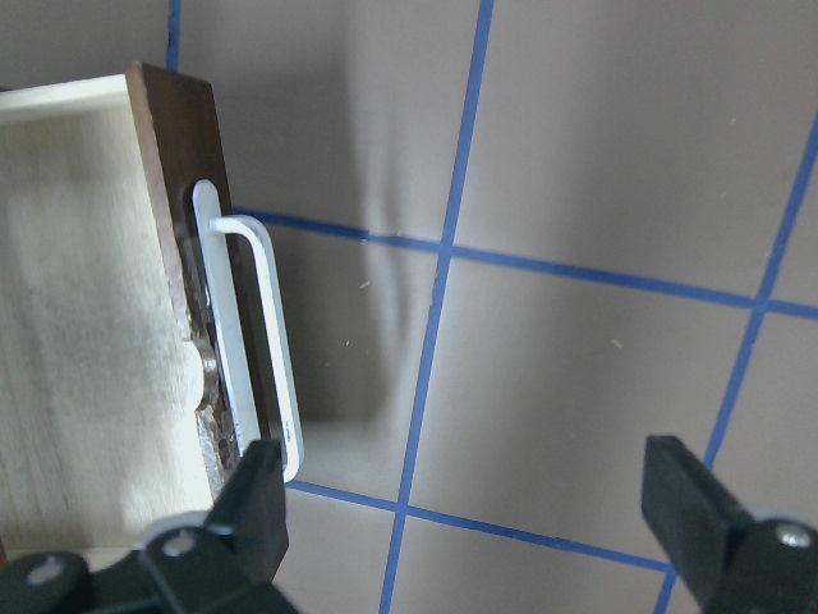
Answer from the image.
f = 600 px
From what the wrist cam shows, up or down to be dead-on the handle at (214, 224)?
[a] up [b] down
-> a
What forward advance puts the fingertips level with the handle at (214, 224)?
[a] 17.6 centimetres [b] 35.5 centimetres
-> a
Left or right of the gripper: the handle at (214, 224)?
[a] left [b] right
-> a
